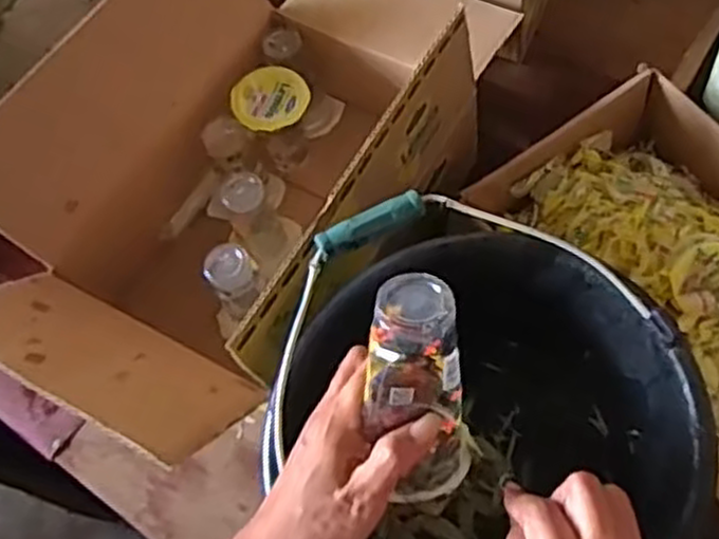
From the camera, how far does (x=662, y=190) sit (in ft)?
2.301

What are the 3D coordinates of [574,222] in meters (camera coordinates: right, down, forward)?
(0.194, -0.043, 0.695)

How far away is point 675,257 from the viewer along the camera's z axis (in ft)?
2.226

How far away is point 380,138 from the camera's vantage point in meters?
0.604

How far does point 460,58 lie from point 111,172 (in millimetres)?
328

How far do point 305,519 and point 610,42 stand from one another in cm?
69.9

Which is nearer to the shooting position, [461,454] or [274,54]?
[461,454]

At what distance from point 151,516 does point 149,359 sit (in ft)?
0.616

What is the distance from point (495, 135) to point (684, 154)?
22.4 centimetres

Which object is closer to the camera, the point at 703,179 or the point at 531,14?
the point at 703,179

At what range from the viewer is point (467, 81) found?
2.318 ft

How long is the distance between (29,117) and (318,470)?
1.384ft

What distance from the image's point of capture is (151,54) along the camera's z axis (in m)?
0.726

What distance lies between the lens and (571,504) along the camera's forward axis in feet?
1.376

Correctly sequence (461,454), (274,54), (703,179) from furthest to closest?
1. (274,54)
2. (703,179)
3. (461,454)

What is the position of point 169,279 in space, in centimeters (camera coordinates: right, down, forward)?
(-19.0, 0.6, 84.3)

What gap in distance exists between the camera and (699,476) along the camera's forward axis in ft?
1.621

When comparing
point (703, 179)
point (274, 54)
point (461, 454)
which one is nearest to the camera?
point (461, 454)

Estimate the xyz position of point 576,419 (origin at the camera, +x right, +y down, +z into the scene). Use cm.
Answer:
(18.3, 12.2, 66.8)

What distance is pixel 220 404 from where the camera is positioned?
2.002ft

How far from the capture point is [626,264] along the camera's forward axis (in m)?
0.684

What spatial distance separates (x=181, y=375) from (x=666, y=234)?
42.3 centimetres
